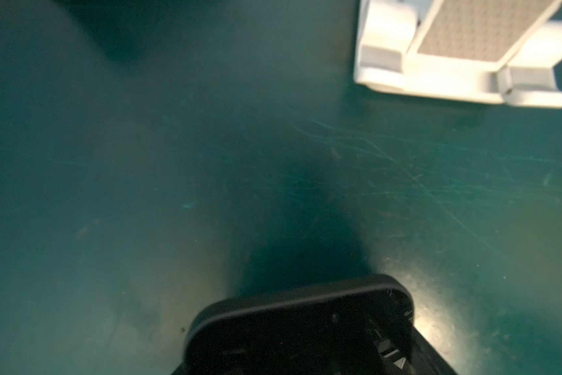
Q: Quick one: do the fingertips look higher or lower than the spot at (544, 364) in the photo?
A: higher
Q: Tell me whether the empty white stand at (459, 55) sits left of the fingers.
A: no
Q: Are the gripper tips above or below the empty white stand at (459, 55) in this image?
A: below
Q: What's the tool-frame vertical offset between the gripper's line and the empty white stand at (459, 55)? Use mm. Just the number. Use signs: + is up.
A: 97
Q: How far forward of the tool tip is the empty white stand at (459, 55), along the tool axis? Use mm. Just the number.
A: 27
